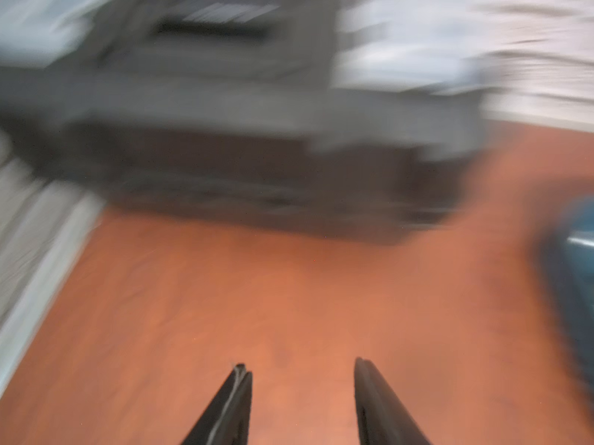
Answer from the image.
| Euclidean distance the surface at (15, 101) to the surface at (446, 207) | 34.5 centimetres |
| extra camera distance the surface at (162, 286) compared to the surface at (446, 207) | 10.4 centimetres |
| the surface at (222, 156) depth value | 20.3 centimetres |
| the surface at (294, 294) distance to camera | 29.3 centimetres |
